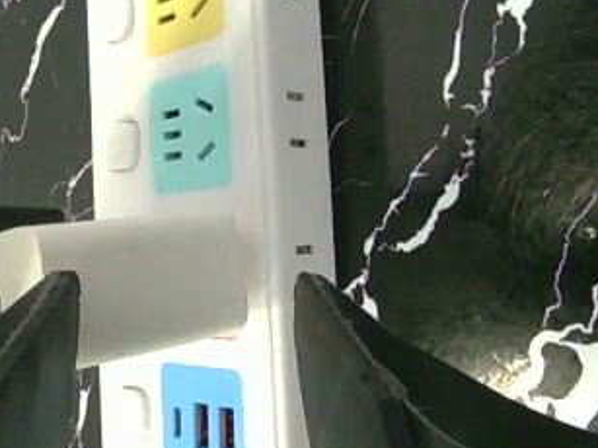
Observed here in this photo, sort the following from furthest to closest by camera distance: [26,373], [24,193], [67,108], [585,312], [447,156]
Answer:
[24,193]
[67,108]
[447,156]
[585,312]
[26,373]

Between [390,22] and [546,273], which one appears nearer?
[546,273]

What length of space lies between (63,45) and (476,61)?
0.611 ft

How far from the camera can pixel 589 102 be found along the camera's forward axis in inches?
7.01

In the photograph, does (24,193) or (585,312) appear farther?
(24,193)

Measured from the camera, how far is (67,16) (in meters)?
0.31

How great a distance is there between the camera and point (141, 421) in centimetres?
23.1

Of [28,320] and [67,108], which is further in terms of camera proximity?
[67,108]

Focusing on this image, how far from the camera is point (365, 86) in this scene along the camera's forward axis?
0.21 m

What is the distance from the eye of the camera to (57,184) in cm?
31.3

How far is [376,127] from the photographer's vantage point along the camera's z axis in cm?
21.3

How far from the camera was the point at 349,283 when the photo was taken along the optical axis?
0.22m

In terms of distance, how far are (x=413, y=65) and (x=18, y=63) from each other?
20.5cm

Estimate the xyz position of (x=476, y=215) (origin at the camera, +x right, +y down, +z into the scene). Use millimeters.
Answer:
(43, -2, 196)

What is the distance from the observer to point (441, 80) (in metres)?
0.20

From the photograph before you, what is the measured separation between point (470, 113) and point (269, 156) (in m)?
0.05

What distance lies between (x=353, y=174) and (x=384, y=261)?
0.03m

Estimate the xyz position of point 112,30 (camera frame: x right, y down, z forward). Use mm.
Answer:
(-60, -63, 239)

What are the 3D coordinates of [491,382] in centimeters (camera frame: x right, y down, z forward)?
(4.6, 3.8, 19.4)

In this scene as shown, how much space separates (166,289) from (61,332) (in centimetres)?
5.1

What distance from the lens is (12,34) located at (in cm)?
33.7

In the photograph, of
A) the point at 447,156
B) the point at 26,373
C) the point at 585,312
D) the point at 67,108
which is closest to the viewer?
the point at 26,373

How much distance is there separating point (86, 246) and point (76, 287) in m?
0.02
